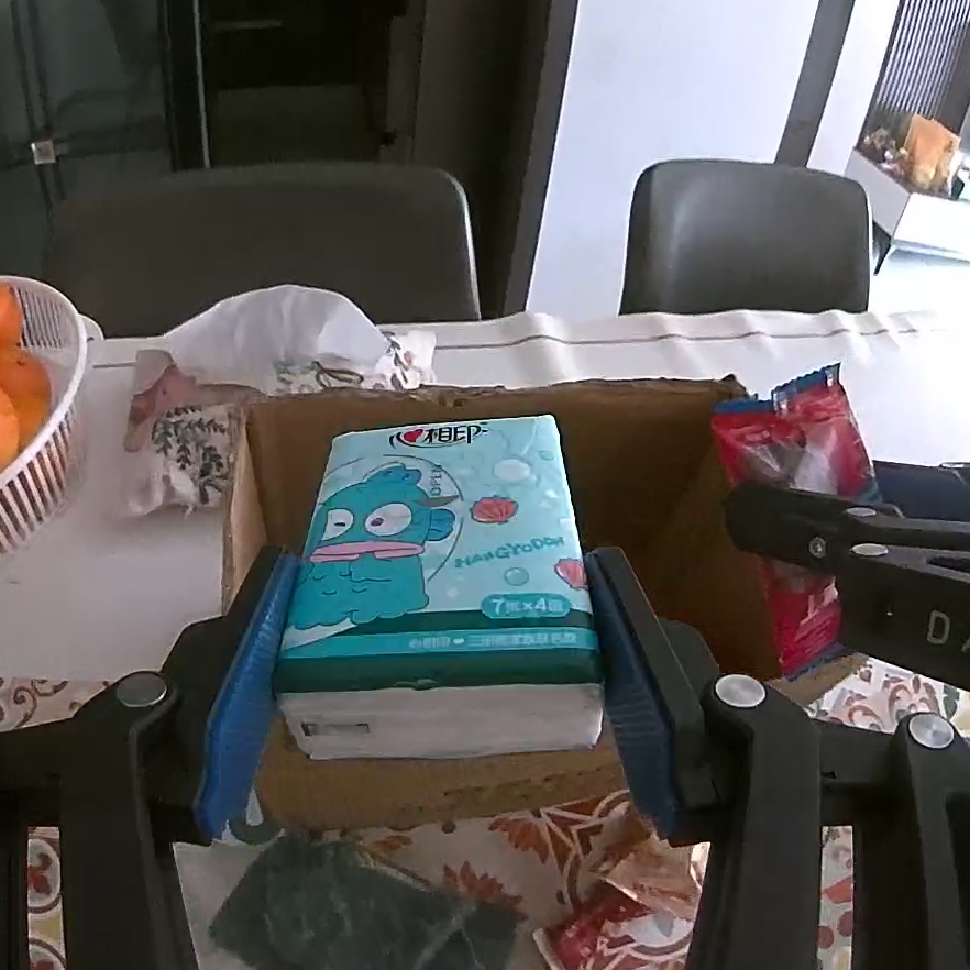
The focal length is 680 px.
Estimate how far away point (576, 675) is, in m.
0.093
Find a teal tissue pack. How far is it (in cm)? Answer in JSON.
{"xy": [437, 614], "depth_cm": 10.2}
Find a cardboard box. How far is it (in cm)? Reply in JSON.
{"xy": [645, 470], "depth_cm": 33.3}
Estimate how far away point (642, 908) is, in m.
0.238
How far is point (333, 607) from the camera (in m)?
0.105
